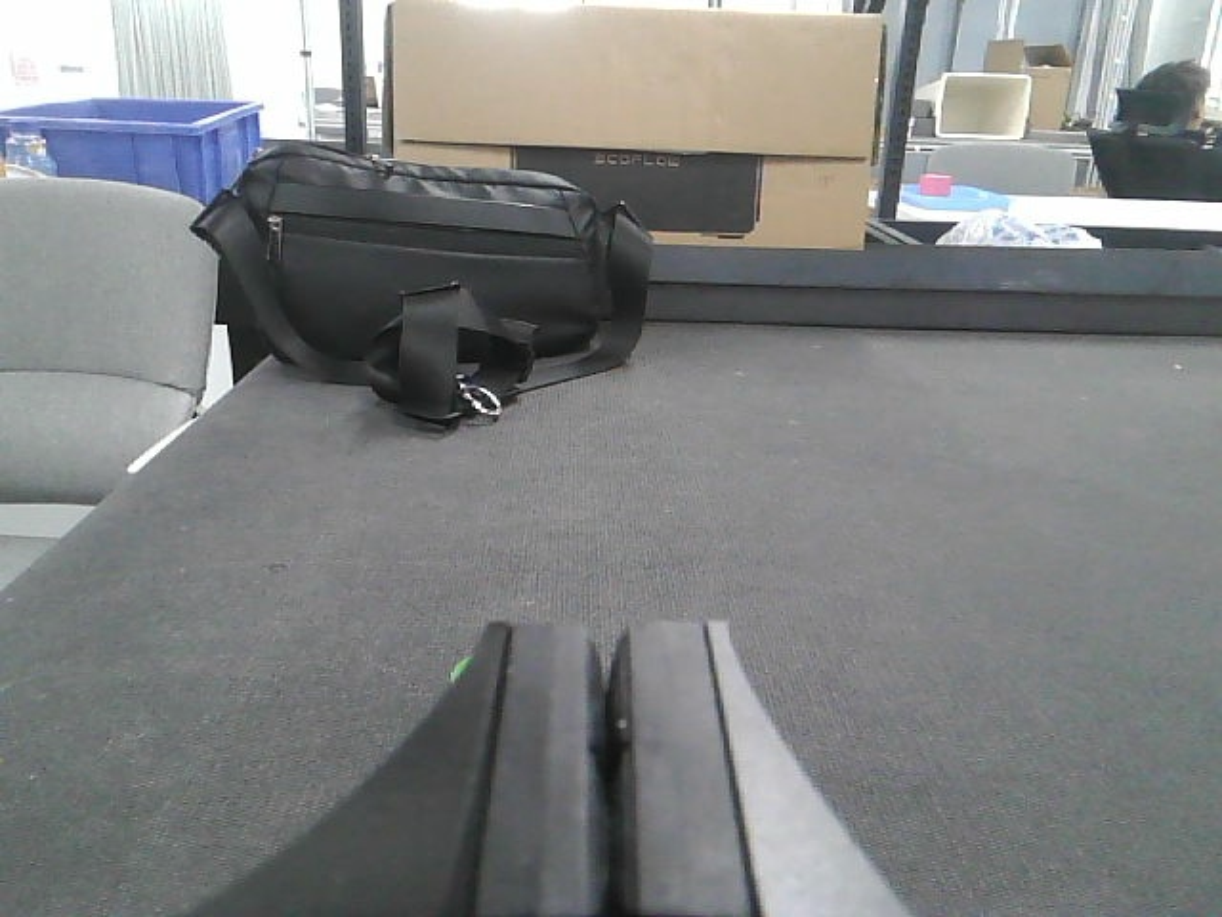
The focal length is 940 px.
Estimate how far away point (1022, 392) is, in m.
0.74
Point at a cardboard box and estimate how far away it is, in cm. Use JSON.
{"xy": [631, 86], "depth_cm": 86.1}
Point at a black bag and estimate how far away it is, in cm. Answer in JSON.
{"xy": [430, 258], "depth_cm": 73.8}
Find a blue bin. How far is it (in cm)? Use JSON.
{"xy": [134, 140], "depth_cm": 130.4}
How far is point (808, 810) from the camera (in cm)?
7.7
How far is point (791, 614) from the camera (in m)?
0.43
